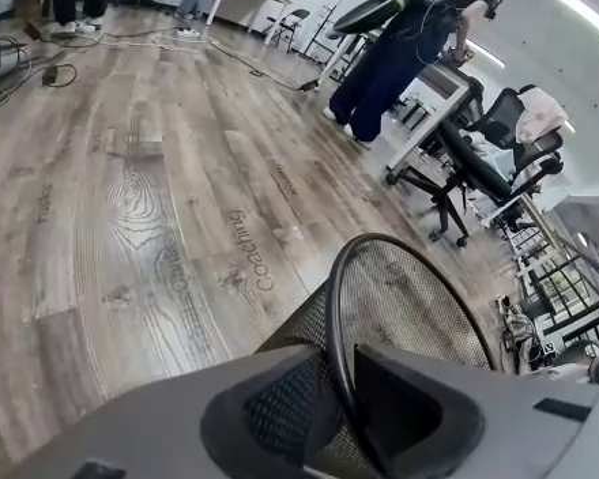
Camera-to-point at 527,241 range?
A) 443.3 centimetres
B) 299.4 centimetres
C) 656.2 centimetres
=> B
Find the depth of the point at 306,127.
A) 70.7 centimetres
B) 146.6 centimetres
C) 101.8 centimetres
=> C
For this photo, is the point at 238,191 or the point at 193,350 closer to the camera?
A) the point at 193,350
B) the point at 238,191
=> A
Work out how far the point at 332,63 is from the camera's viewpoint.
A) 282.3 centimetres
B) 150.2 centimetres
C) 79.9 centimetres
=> B
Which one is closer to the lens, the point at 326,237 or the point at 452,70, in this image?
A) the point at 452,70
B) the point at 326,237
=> B
